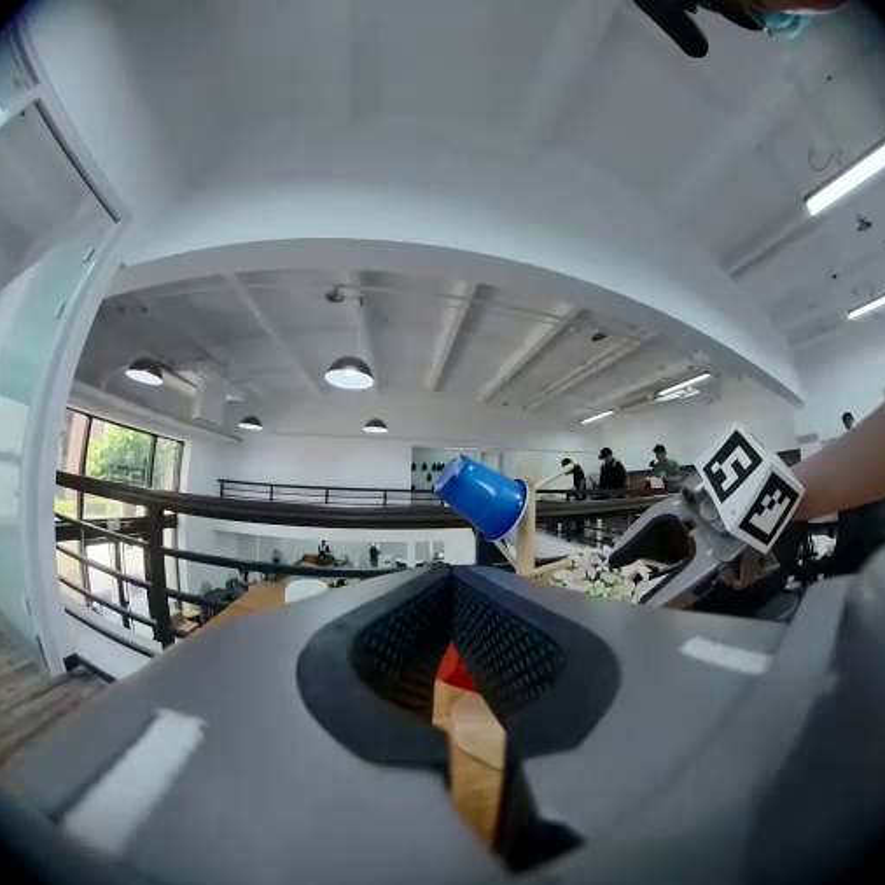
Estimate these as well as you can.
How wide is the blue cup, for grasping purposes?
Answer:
5.4 centimetres
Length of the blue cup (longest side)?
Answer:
8.6 centimetres
